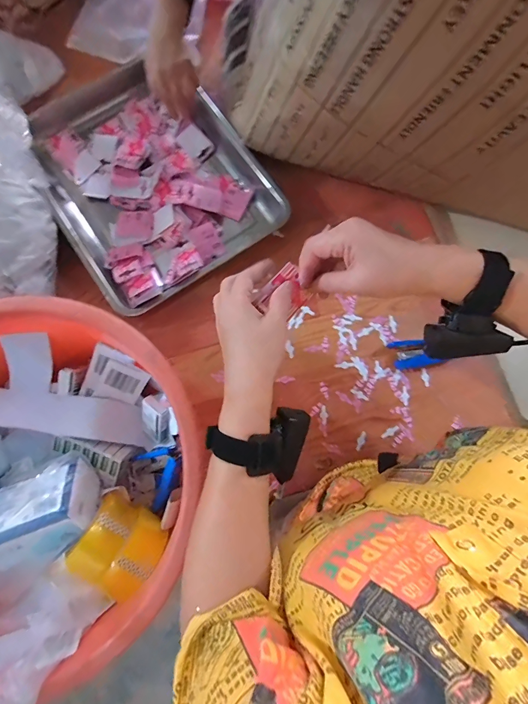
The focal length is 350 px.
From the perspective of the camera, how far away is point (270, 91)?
1.707 feet

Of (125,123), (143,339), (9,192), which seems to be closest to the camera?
(143,339)

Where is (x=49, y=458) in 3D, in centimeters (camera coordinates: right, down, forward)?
(-33.0, 16.4, 54.7)

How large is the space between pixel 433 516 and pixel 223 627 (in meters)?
0.169

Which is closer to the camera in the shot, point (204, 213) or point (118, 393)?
point (118, 393)

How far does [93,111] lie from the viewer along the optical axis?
682 mm

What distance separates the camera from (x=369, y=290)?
0.329 m

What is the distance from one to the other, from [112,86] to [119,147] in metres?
0.129

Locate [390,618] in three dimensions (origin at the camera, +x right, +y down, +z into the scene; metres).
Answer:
(0.069, 0.145, 0.193)

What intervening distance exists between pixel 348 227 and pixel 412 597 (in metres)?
0.270

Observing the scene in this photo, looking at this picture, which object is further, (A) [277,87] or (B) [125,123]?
(B) [125,123]

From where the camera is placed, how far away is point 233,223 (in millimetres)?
648

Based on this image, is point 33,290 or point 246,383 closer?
point 246,383

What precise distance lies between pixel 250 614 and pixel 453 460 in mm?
204

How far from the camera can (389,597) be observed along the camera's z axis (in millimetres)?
203

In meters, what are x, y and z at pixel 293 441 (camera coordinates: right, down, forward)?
(0.029, 0.088, 0.349)

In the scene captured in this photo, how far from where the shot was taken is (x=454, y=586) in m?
0.190

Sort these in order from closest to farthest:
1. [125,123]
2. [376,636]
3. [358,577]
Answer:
[376,636], [358,577], [125,123]

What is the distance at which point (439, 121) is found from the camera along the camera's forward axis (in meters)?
0.445

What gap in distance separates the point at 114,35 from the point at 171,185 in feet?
1.239

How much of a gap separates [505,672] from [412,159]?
56.8 cm

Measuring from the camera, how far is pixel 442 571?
0.199 metres

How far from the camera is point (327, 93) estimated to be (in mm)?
464
